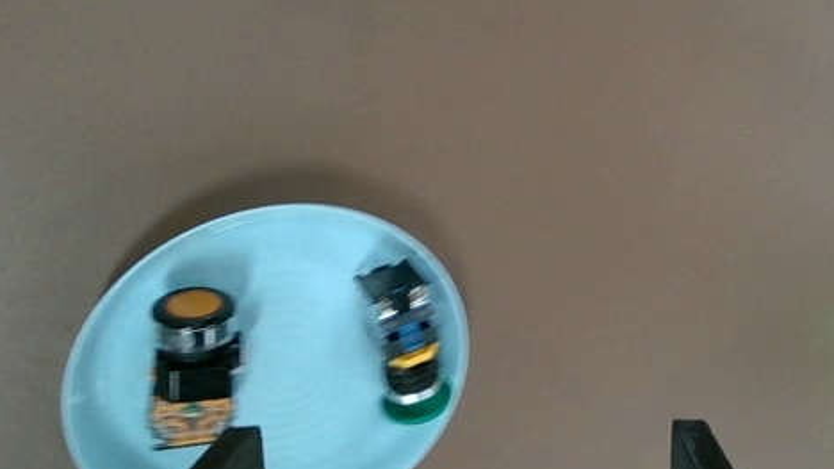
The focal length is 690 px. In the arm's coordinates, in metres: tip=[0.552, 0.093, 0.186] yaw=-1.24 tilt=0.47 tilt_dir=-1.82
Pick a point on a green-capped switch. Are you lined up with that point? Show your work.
Green-capped switch: pixel (408, 337)
Going straight down, the gripper lands at: (334, 183)
Error right in the image ≈ 0.022 m
Error up in the image ≈ -0.071 m
Image right, in the arm's axes = (cos(yaw), sin(yaw)) = (cos(-1.24), sin(-1.24)) = (0.325, -0.946)
Image up, in the arm's axes = (-sin(yaw), cos(yaw)) = (0.946, 0.325)
Move = error right · image right + error up · image up = 0.022 · (0.325, -0.946) + (-0.071) · (0.946, 0.325) = (-0.060, -0.044) m
New position = tip + move = (0.552, 0.093) + (-0.060, -0.044) = (0.492, 0.049) m
Distance to move = √((-0.060)² + (-0.044)²) = 0.074 m
Lined up (within 0.02 m)? 0.074 ≥ 0.02, so no
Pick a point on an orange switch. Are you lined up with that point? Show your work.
Orange switch: pixel (195, 364)
Going straight down, the gripper lands at: (334, 183)
Error right in the image ≈ -0.073 m
Error up in the image ≈ -0.065 m
Image right, in the arm's axes = (cos(yaw), sin(yaw)) = (cos(-1.24), sin(-1.24)) = (0.325, -0.946)
Image up, in the arm's axes = (-sin(yaw), cos(yaw)) = (0.946, 0.325)
Move = error right · image right + error up · image up = -0.073 · (0.325, -0.946) + (-0.065) · (0.946, 0.325) = (-0.085, 0.048) m
New position = tip + move = (0.552, 0.093) + (-0.085, 0.048) = (0.467, 0.141) m
Distance to move = √((-0.085)² + 0.048²) = 0.098 m
Lined up (within 0.02 m)? 0.098 ≥ 0.02, so no
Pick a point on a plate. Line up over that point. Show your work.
Plate: pixel (323, 428)
Going straight down, the gripper lands at: (334, 183)
Error right in the image ≈ -0.021 m
Error up in the image ≈ -0.135 m
Image right, in the arm's axes = (cos(yaw), sin(yaw)) = (cos(-1.24), sin(-1.24)) = (0.325, -0.946)
Image up, in the arm's axes = (-sin(yaw), cos(yaw)) = (0.946, 0.325)
Move = error right · image right + error up · image up = -0.021 · (0.325, -0.946) + (-0.135) · (0.946, 0.325) = (-0.135, -0.024) m
New position = tip + move = (0.552, 0.093) + (-0.135, -0.024) = (0.417, 0.069) m
Distance to move = √((-0.135)² + (-0.024)²) = 0.137 m
Lined up to begin with (within 0.02 m)? 0.137 ≥ 0.02, so no
